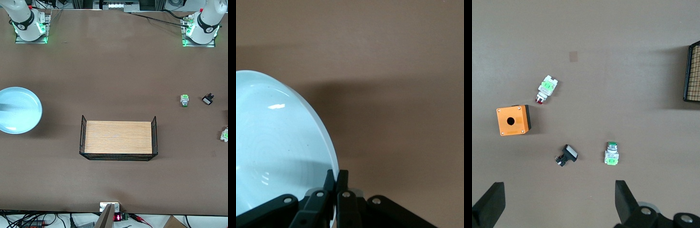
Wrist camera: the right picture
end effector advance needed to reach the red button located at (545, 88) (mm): 379
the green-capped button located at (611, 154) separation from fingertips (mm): 405
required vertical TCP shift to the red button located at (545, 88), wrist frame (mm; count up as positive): +103
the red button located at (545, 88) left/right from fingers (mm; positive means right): -67
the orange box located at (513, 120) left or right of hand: left
